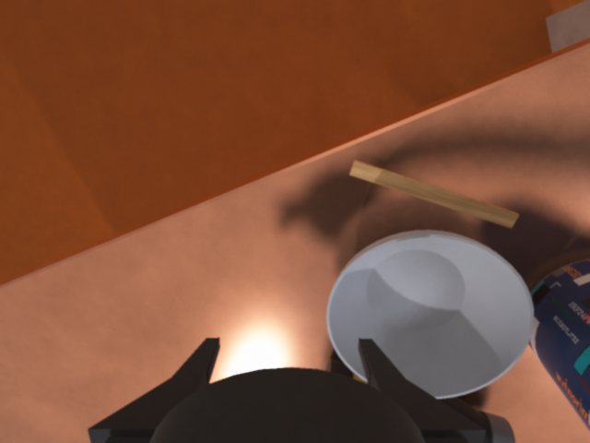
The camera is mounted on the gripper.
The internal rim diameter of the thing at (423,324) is 3.9 in.
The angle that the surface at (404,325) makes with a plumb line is 89°.
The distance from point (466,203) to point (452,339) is 3.4 in.
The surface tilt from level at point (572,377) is 90°.
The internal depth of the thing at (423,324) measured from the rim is 1.2 in.
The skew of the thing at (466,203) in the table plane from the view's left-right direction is 16°.
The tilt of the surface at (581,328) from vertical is 0°.
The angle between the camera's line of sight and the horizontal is 67°.
